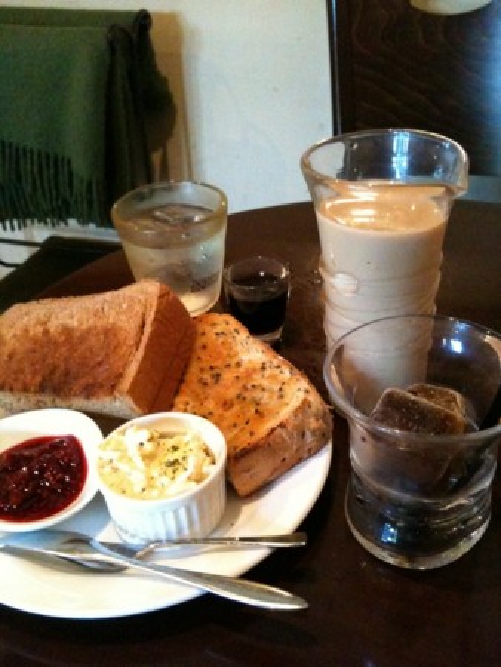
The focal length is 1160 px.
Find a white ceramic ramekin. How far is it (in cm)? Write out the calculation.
Position in the image: (174, 507)
Edge pixels: (143, 543), (211, 423)
Size in pixels = sqrt((211 - 143)^2 + (543 - 423)^2) = 138 px
Actual size: about 6.7 cm
Distance = focal length * actual size / size in pixels = 1160 * 6.7 / 138 = 56.3 cm
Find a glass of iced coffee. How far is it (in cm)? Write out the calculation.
Position in the image: (381, 221)
Edge pixels: (329, 346), (399, 129)
Size in pixels = sqrt((399 - 329)^2 + (346 - 129)^2) = 228 px
Actual size: about 12.3 cm
Distance = focal length * actual size / size in pixels = 1160 * 12.3 / 228 = 62.6 cm
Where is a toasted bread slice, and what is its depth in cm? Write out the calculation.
Position in the image: (252, 402)
Edge pixels: (196, 319), (294, 464)
Size in pixels = sqrt((294 - 196)^2 + (464 - 319)^2) = 175 px
Actual size: about 9.5 cm
Distance = focal length * actual size / size in pixels = 1160 * 9.5 / 175 = 63.0 cm
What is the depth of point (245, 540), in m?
0.555
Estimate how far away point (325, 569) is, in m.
0.554
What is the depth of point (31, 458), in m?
0.607
